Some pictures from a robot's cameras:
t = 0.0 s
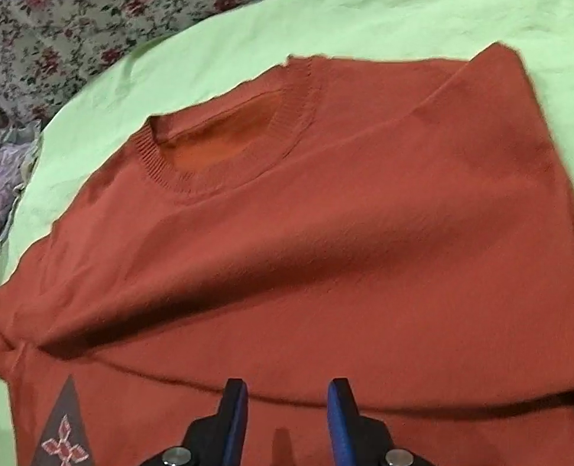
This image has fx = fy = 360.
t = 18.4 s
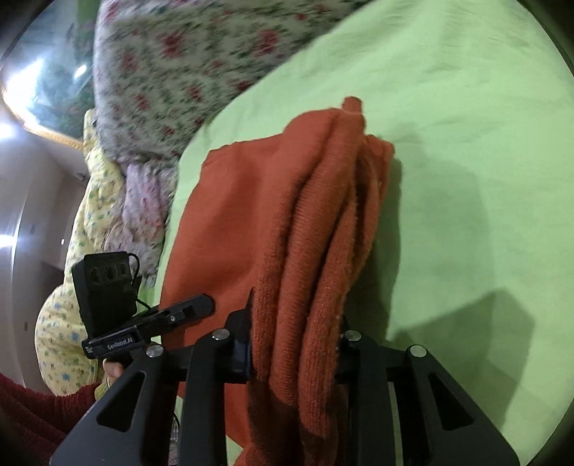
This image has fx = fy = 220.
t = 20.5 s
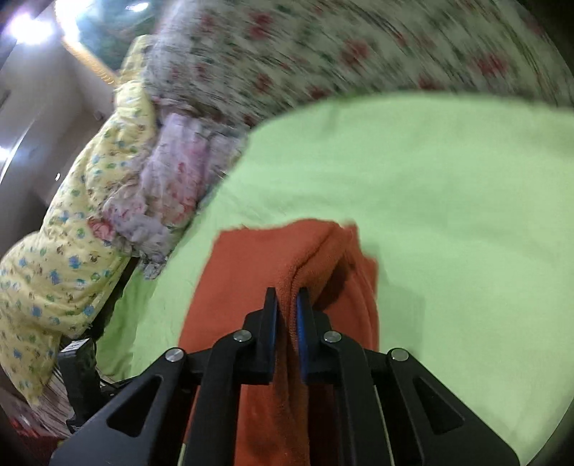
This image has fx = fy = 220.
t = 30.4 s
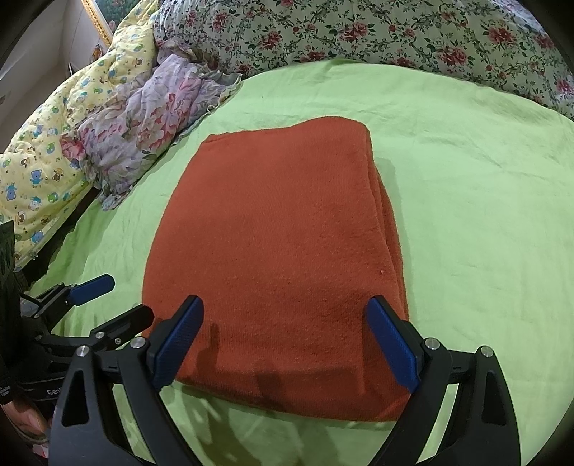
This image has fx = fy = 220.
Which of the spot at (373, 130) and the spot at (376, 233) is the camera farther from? the spot at (373, 130)
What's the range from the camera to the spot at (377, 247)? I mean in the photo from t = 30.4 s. roughly 5.2 in
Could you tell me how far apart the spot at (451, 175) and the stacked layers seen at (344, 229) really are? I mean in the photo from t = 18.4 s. roughly 3.2 in
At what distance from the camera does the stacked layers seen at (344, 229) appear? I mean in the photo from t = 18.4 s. roughly 3.3 in
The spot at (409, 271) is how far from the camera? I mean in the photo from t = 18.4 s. roughly 4.3 in
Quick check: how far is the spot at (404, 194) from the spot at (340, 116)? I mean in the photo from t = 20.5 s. roughly 5.8 in
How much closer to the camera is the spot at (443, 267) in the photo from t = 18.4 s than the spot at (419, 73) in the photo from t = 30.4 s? 5.3 in
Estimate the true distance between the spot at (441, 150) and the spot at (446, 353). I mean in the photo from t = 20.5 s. roughly 7.2 in
